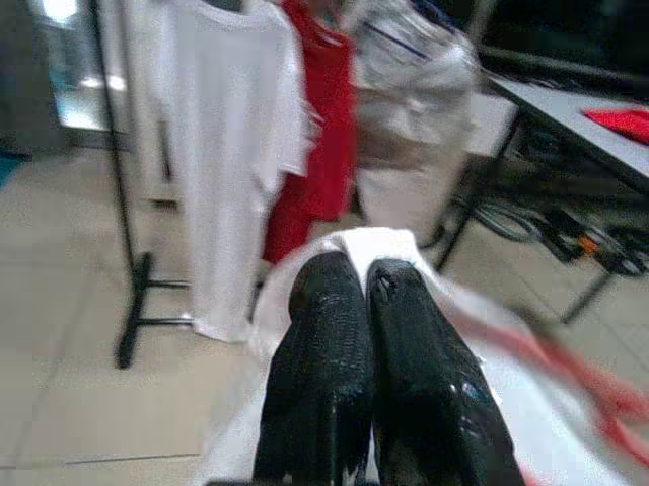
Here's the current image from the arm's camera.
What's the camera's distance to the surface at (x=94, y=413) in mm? Approximately 838 mm
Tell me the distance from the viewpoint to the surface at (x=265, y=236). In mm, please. Approximately 899 mm
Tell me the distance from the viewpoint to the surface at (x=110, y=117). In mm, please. Approximately 744 mm
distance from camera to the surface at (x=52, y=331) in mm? Approximately 960 mm
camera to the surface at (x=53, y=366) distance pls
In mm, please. Approximately 896 mm
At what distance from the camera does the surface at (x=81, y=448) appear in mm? Approximately 792 mm
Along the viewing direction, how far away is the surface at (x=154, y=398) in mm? Approximately 876 mm
